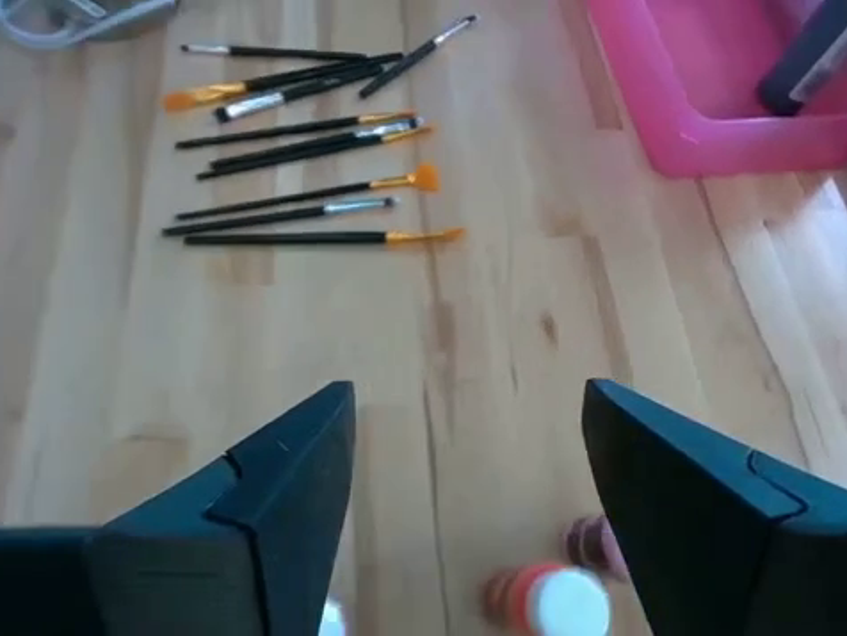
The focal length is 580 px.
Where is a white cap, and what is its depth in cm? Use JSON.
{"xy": [570, 610], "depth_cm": 20.9}
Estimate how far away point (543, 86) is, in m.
0.46
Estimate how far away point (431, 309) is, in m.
0.37
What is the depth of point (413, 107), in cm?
43.9
